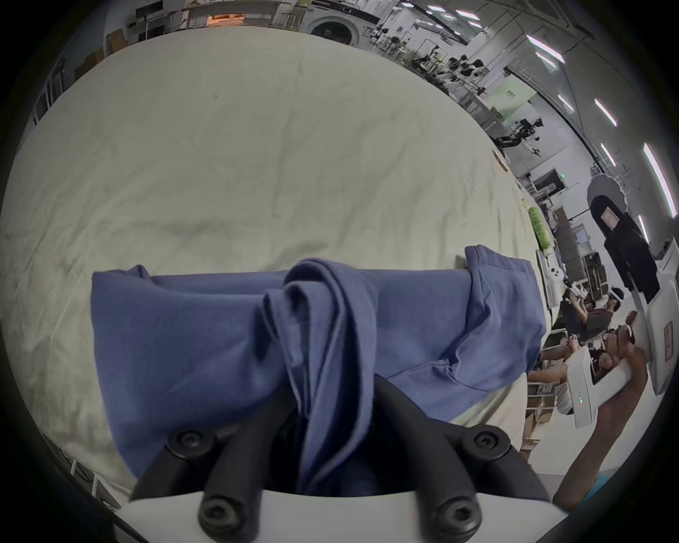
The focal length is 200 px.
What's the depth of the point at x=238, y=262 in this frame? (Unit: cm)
It's 11.2 cm away.
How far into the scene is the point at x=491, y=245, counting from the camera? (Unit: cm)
About 24.2 cm.
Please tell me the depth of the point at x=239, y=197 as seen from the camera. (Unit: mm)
The depth is 119 mm.
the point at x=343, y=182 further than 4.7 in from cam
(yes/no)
yes
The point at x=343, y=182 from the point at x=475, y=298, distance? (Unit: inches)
Roughly 5.5 in in a straight line.
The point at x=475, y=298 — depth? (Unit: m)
0.127 m, roughly.
